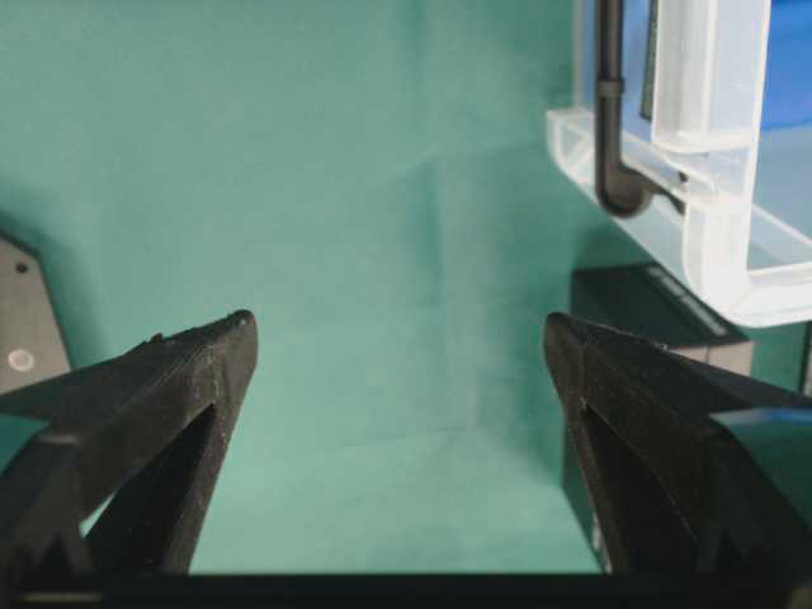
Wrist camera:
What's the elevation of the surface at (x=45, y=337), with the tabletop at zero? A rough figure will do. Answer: It's 2cm up.
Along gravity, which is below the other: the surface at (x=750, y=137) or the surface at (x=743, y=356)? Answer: The surface at (x=743, y=356) is lower.
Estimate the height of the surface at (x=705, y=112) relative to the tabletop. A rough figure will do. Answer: Its height is 16cm.
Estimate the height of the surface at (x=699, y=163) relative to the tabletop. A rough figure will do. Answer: It's 16cm up.
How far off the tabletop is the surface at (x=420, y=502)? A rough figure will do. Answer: It's 0cm up.
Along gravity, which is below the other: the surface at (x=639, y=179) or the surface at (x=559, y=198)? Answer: It's the surface at (x=559, y=198).
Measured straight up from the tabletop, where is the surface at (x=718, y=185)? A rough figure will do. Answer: Its height is 16cm.
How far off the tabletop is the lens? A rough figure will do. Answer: The camera is at 36cm.
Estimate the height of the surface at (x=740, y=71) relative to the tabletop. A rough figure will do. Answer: It's 16cm up.
